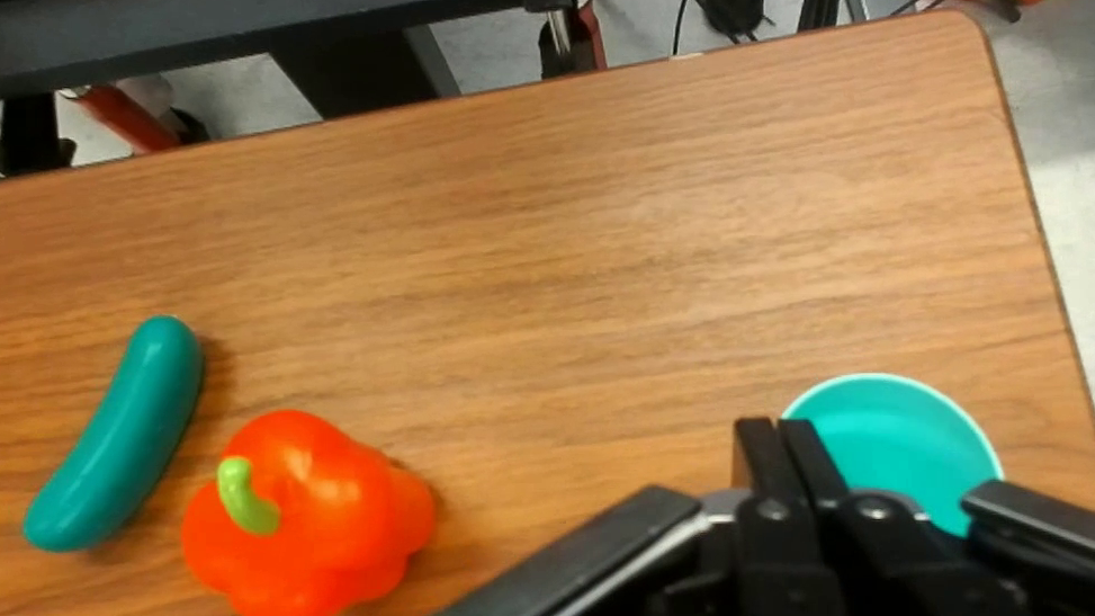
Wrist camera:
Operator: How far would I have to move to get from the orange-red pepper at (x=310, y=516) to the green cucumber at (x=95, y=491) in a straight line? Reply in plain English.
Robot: Taking depth into account, the orange-red pepper at (x=310, y=516) and the green cucumber at (x=95, y=491) are 8.5 cm apart.
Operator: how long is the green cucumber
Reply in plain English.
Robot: The longest visible dimension of the green cucumber is 6.9 cm.
